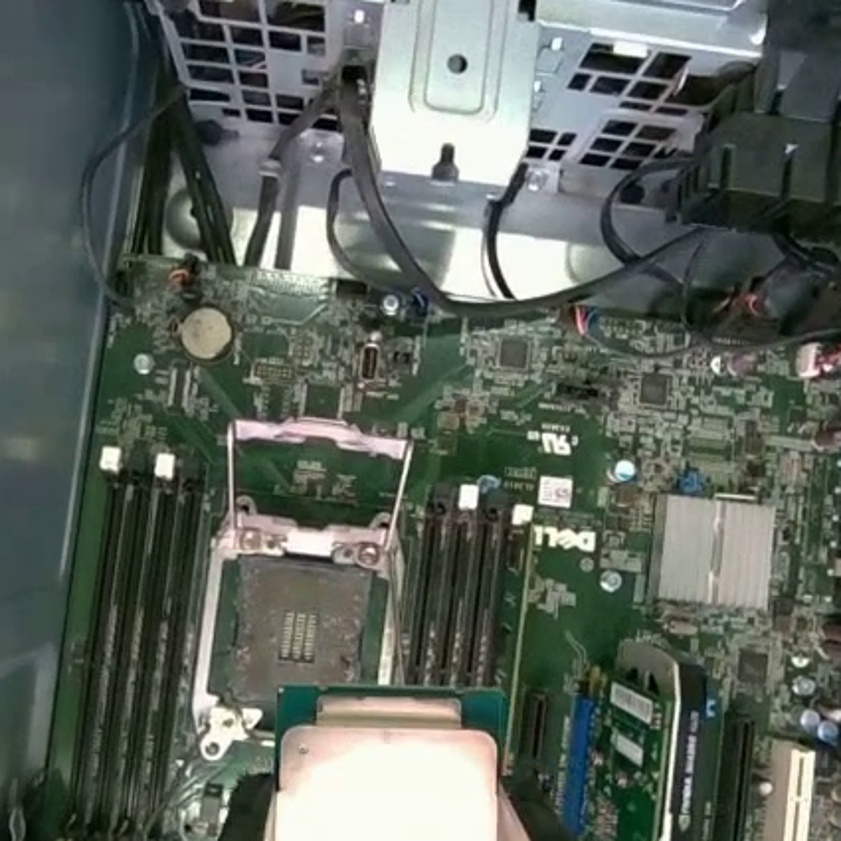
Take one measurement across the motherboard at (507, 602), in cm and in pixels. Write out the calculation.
Actual span ≈ 30.4 cm
Endpoints: (74, 559), (840, 636)
Span in pixels = √((840 - 74)² + (636 - 559)²) = 770 px
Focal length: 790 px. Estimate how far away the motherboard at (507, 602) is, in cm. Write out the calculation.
Depth = focal length × actual span / span in pixels = 790 × 30.4 / 770 = 31.2 cm
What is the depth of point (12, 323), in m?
0.219
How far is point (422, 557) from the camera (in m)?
0.308
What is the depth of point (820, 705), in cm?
30.9
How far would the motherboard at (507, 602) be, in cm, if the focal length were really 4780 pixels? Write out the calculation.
Depth = focal length × actual span / span in pixels = 4780 × 30.4 / 770 = 188.7 cm
